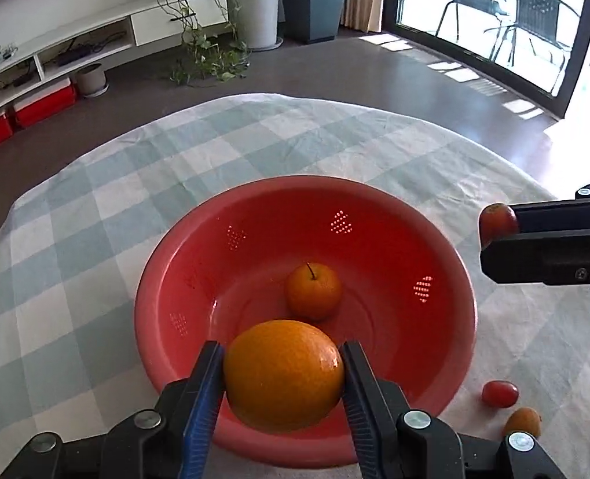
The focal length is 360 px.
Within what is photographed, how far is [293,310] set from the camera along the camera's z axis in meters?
0.23

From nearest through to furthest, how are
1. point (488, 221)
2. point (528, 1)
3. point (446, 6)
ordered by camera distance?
1. point (488, 221)
2. point (528, 1)
3. point (446, 6)

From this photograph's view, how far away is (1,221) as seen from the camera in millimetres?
994

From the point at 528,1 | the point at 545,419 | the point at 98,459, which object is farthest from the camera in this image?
the point at 528,1

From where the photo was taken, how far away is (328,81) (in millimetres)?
1597

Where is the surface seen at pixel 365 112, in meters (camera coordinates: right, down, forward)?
(0.094, -0.169, 0.447)

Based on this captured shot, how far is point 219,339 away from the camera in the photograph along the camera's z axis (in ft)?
0.75

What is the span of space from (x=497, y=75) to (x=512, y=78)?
0.365ft

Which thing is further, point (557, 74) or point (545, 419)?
point (557, 74)

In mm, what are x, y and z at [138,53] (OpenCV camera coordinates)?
(-927, -1143, 1806)

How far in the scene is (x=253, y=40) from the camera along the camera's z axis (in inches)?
71.58

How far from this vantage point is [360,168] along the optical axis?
0.36m

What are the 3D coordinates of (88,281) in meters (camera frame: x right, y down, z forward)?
(-0.173, 0.033, 0.263)

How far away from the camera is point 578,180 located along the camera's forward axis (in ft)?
3.84

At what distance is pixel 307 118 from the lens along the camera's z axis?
0.43 meters

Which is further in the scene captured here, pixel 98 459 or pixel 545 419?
pixel 545 419

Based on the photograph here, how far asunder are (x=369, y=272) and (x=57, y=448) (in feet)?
0.76

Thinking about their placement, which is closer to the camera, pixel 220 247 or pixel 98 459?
pixel 98 459

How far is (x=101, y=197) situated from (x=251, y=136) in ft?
0.60

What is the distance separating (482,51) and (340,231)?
2463 millimetres

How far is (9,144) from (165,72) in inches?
36.70

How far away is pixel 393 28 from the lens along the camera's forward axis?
2240 mm

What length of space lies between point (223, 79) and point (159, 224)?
1.53 meters
